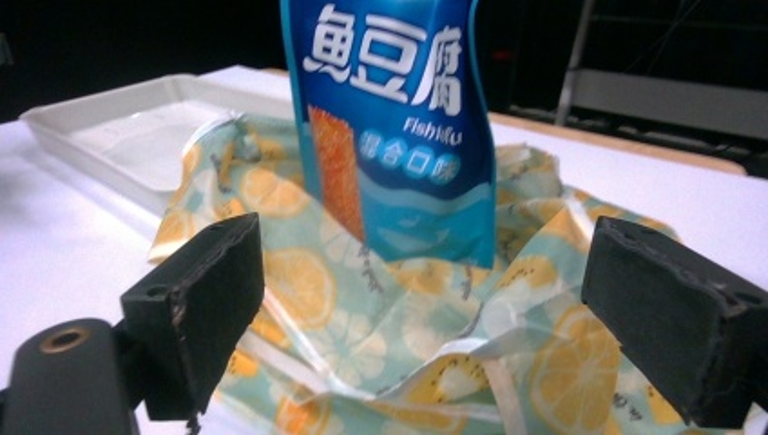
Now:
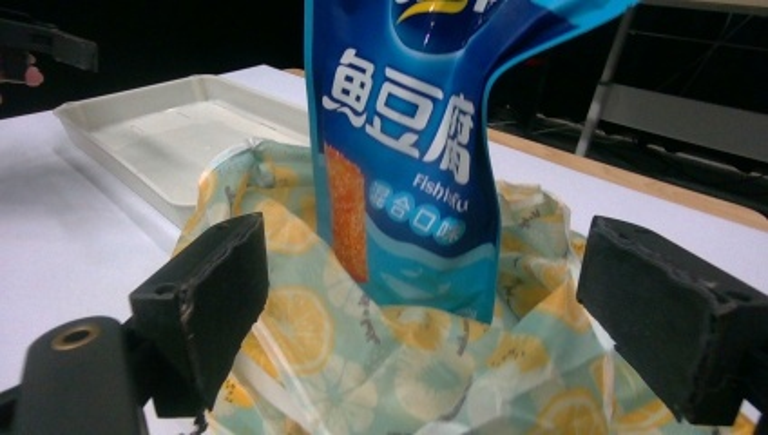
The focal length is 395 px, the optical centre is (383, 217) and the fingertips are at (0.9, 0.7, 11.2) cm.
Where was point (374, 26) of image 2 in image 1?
out of view
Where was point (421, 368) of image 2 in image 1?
[427, 313]
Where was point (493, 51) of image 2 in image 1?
out of view
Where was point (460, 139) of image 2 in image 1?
[448, 70]
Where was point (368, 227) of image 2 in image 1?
[361, 181]
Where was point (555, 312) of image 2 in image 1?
[558, 233]
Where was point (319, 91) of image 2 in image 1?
[299, 54]
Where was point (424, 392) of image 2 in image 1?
[433, 336]
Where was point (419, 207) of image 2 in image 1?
[411, 150]
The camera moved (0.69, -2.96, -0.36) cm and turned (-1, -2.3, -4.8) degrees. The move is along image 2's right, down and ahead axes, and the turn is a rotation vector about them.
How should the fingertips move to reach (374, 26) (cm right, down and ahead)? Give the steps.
Match in image 1: out of view, so can't triangulate
Depth by eye ≈ 20.6 cm
Right of the camera = (x − centre x) × depth / focal length = (374 − 383) × 20.6 / 395 = -0.5 cm
Down from the camera = (y − centre y) × depth / focal length = (26 − 217) × 20.6 / 395 = -10.0 cm
From the fingertips = (right, down, depth) − fingertips = (-0.5, -10.0, 20.6) − (0.9, 0.7, 11.2) = (-1.4, -10.7, 9.4) cm
Would closing now pinch that exact spot? no
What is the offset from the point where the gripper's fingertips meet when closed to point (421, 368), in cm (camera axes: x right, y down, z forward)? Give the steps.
Match in image 1: (427, 313)
Lens distortion: small
Without the rotation = (427, 313) rotated by (1, 2.3, 4.8) degrees = (435, 310)
Shift in y = 310 − 368 = -58 px
Pixels from centre = 310 − 217 = 93 px
Depth = (focal length × move down − pixels from centre × move ahead) / shift = (395 × (-2.96) − 93 × (-0.36)) / (-58) = (-1169.2 − (-33.48)) / (-58) = -1135.72 / (-58) = 19.6 cm
Right of the camera = (x − centre x) × depth / focal length = (421 − 383) × 19.6 / 395 = 1.9 cm
Down from the camera = (y − centre y) × depth / focal length = (368 − 217) × 19.6 / 395 = 7.5 cm
From the fingertips = (right, down, depth) − fingertips = (1.9, 7.5, 19.6) − (0.9, 0.7, 11.2) = (1.0, 6.8, 8.4) cm
Would closing now pinch that exact spot? no
